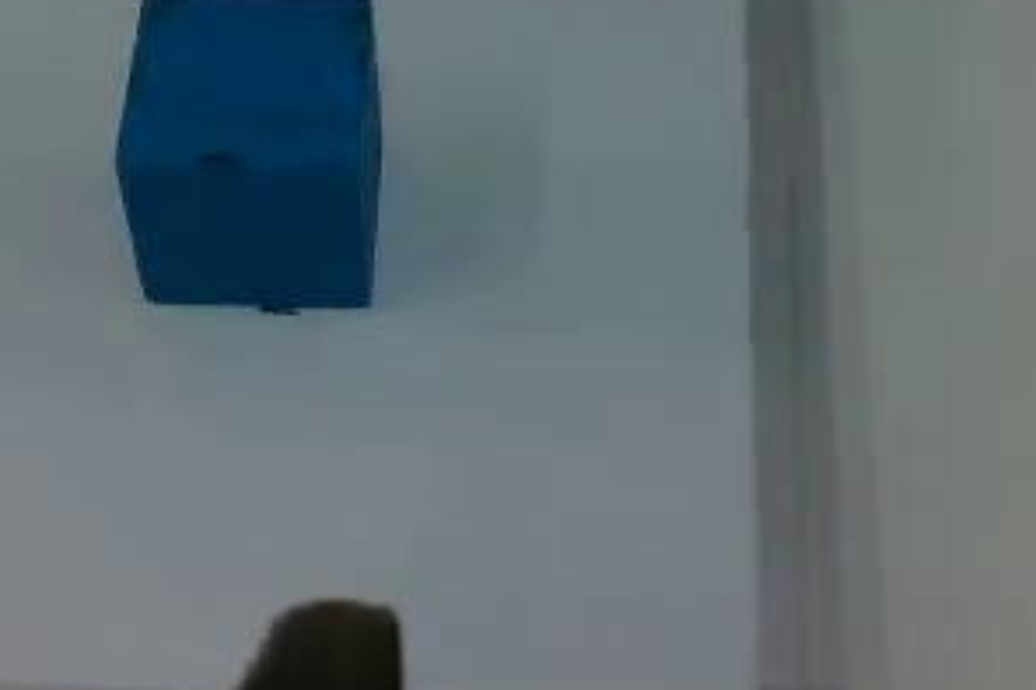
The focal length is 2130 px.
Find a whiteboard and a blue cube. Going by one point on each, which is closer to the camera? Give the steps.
Whiteboard: pixel (775, 159), depth: about 49.3 cm
Blue cube: pixel (257, 152), depth: about 42.5 cm
Depths: 42.5 < 49.3
Answer: blue cube
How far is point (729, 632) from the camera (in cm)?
41.3
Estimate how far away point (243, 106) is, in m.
0.432
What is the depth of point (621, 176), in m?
0.488
